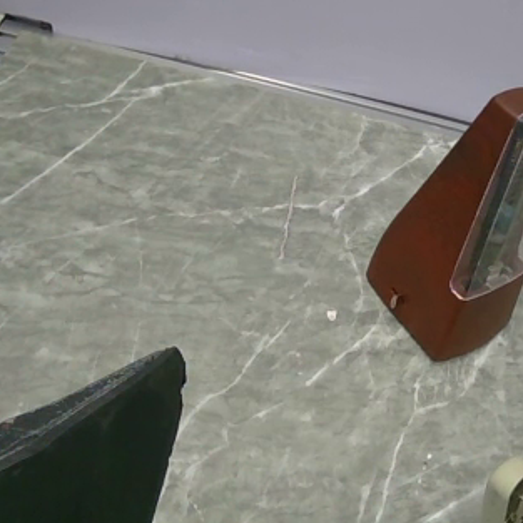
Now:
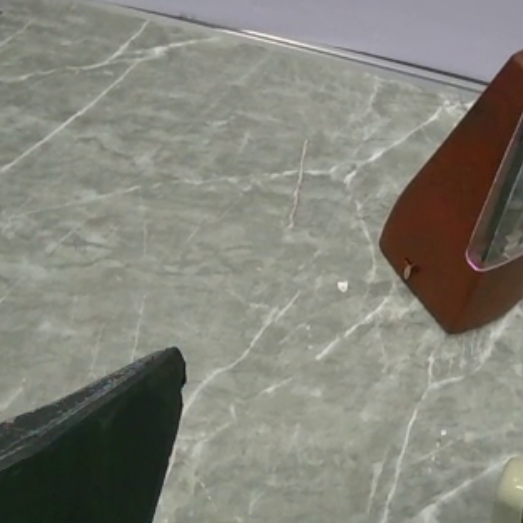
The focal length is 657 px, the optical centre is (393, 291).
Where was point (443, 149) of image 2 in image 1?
[428, 184]
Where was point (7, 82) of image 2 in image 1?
[8, 119]
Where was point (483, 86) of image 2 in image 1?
[465, 125]
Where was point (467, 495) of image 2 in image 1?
[452, 517]
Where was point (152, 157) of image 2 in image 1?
[148, 191]
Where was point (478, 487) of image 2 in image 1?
[463, 509]
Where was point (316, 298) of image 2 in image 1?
[306, 326]
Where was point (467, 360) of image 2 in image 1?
[451, 386]
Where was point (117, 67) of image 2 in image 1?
[115, 105]
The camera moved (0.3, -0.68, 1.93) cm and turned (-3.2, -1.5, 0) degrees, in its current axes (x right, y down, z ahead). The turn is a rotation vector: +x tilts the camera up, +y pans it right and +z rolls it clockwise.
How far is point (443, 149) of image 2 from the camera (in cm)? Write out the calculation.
Same point in image 1: (428, 184)
Lens distortion: small
With the camera's turn undone = (428, 184) rotated by (3.2, 1.5, 0) degrees = (446, 146)
Disparity in x = 446 - 443 = 3 px, too small to triangulate
Depth ~ 44.8 cm
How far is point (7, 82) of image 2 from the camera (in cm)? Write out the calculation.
Same point in image 1: (8, 119)
Lens distortion: too large to triangulate
Depth ~ 53.0 cm
